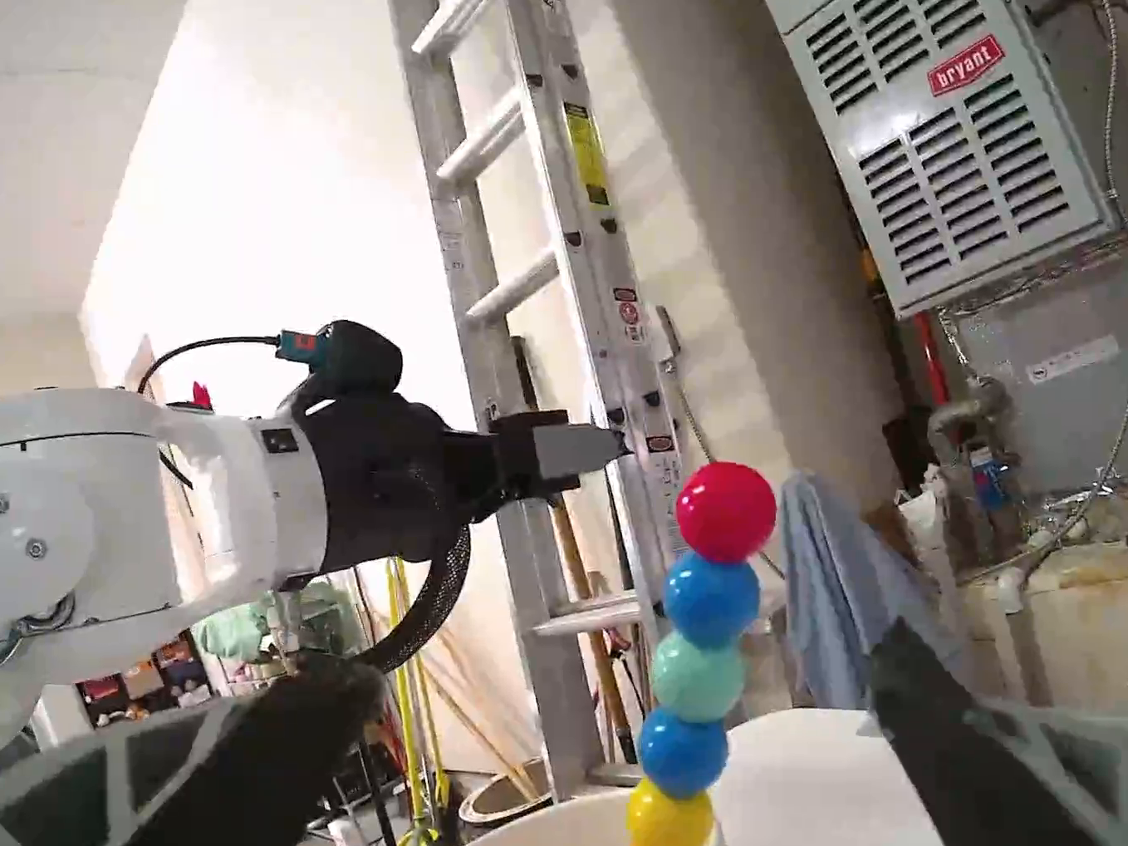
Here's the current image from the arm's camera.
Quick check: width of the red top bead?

0.017 m

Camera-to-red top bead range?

0.135 m

